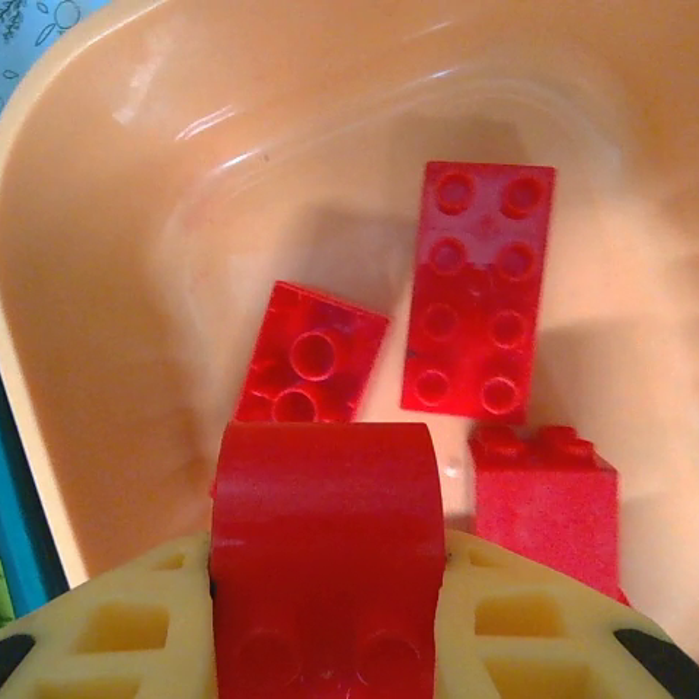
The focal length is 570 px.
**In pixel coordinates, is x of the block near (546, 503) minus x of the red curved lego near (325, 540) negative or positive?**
positive

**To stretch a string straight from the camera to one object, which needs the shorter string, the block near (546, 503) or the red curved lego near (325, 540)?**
the red curved lego

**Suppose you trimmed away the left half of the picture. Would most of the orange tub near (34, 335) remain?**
no

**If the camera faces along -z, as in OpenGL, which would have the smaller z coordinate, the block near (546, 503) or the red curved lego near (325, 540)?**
the block

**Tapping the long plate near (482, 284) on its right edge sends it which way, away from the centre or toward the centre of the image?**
toward the centre

